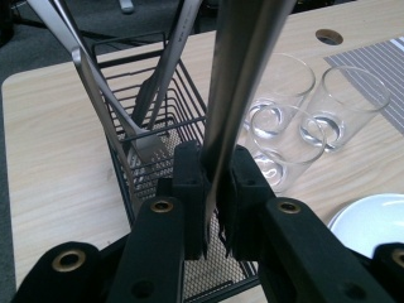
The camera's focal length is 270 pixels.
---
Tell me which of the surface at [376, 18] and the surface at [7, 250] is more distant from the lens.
the surface at [7, 250]
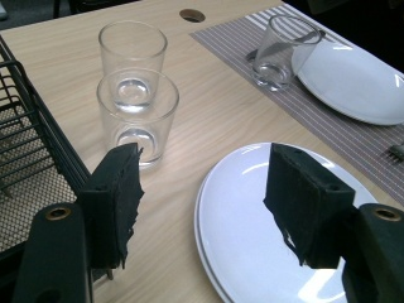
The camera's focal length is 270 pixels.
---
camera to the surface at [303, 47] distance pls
around 37.0 cm
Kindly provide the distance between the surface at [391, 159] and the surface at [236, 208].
around 25.3 cm
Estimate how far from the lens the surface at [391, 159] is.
around 39.3 cm
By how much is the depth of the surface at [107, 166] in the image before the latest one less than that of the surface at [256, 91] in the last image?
9.3 cm
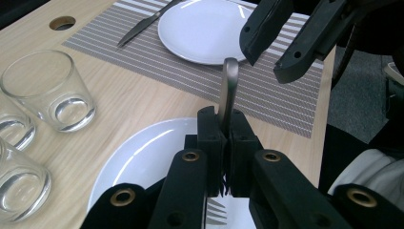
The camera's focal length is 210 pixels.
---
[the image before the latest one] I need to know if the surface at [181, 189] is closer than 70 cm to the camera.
yes
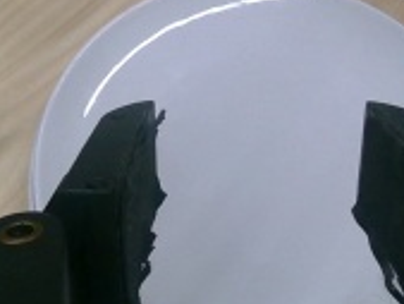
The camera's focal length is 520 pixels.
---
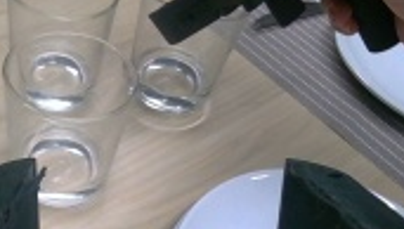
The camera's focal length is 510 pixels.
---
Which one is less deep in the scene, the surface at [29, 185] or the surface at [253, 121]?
the surface at [29, 185]
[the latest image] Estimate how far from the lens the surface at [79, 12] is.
around 37.5 cm
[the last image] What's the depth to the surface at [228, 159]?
around 38.2 cm
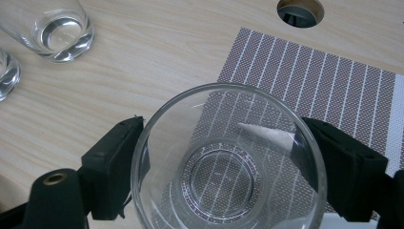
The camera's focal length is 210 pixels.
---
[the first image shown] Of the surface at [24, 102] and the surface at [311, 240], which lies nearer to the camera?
the surface at [311, 240]
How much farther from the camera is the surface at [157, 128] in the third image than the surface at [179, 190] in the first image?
18.6 cm
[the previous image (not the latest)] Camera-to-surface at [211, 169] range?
around 37.1 cm
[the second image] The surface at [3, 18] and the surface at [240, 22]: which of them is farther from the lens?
the surface at [3, 18]
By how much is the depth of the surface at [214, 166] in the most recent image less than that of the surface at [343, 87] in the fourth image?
10.2 cm
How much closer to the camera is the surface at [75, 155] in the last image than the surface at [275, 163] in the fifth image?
21.3 cm
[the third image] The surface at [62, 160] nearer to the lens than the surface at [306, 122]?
yes
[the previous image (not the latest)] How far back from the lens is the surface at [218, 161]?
around 37.8 cm
